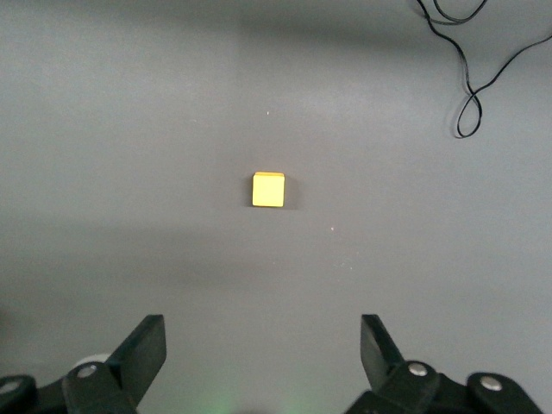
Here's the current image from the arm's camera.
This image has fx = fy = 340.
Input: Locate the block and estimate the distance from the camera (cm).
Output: (267, 190), 54.5 cm
